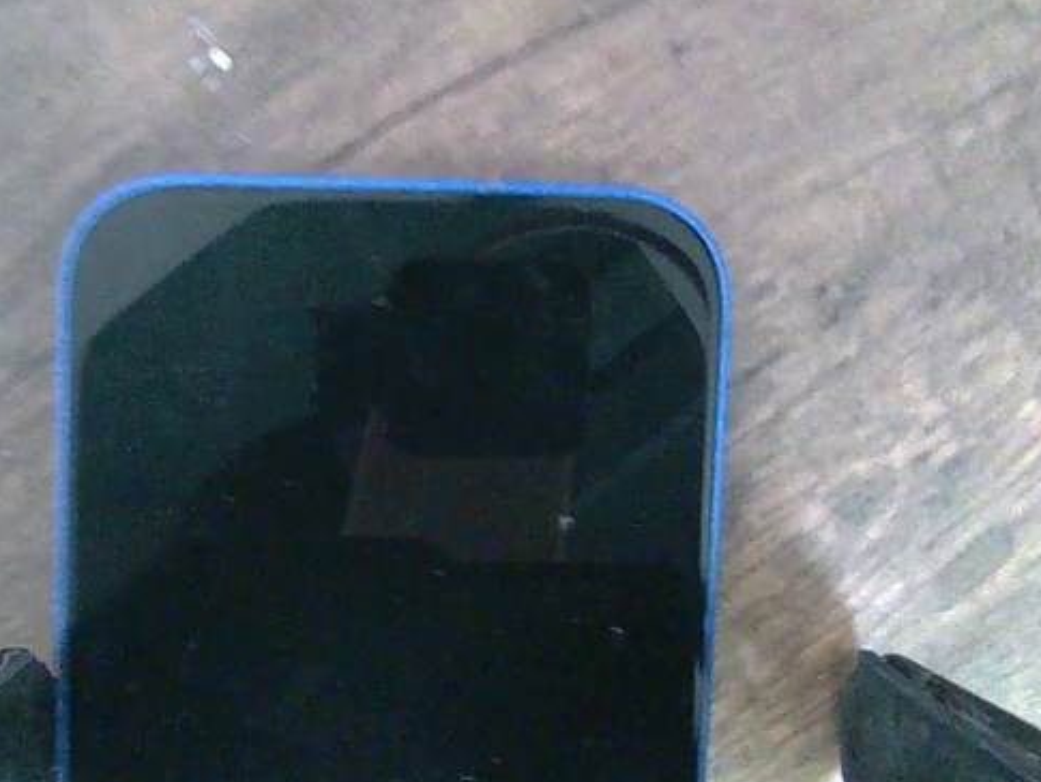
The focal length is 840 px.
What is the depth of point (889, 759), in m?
0.085
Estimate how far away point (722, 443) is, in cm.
9.4
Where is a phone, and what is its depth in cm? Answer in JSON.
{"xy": [389, 430], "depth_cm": 9.1}
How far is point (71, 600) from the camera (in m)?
0.092
